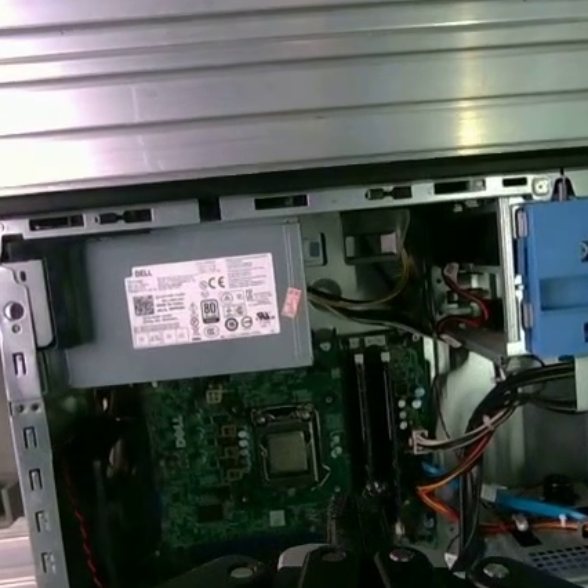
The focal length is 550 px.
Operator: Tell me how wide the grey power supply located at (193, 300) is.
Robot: 7.8 centimeters
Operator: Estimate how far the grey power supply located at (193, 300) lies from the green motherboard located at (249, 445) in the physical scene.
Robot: 19.1 centimeters
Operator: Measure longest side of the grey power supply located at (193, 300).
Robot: 11.2 centimeters
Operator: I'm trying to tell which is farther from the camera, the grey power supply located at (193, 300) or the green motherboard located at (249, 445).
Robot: the green motherboard
